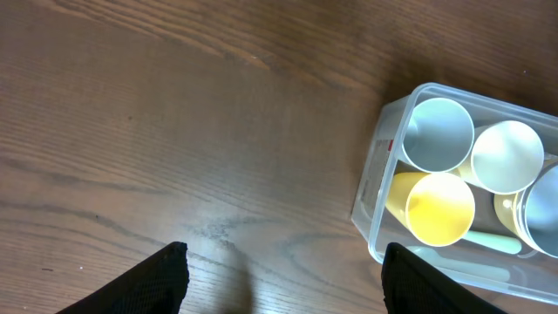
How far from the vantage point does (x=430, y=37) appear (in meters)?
0.363

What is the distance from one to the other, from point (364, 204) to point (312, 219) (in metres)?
0.074

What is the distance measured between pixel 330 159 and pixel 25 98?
37.8 centimetres

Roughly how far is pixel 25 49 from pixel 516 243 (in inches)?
26.38

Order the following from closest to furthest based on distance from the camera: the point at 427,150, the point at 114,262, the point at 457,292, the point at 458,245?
the point at 457,292 < the point at 427,150 < the point at 114,262 < the point at 458,245

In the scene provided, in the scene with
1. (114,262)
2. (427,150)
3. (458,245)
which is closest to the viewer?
(427,150)

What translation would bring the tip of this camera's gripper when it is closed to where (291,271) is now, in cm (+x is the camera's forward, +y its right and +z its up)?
(28.1, 1.5, -11.9)

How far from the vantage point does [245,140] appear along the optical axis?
1.174ft

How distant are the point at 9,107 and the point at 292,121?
34.0 centimetres

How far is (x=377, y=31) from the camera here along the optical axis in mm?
358

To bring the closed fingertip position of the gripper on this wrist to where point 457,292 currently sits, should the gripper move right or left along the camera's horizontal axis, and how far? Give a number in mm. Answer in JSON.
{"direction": "right", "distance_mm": 40}

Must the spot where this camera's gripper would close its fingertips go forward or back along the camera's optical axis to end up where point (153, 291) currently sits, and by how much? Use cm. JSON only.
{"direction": "back", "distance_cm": 2.0}

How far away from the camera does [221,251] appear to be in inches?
14.46

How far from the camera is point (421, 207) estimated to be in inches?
12.95

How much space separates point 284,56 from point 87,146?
267mm

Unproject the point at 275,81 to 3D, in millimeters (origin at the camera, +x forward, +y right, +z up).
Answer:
(354, -6, 95)

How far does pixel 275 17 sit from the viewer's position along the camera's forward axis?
348 millimetres

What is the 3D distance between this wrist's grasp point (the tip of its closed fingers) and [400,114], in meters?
0.243

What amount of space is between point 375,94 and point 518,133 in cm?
15.5

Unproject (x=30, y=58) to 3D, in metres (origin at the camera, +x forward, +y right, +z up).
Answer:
(0.332, -0.297, 0.116)

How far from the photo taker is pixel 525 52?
0.373 m

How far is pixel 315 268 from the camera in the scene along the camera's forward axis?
14.88 inches

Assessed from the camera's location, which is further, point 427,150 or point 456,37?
point 456,37

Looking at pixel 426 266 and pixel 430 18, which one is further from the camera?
pixel 430 18

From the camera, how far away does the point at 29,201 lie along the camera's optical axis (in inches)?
13.57

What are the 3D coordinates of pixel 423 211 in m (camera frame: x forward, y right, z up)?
(0.325, 0.164, -0.063)
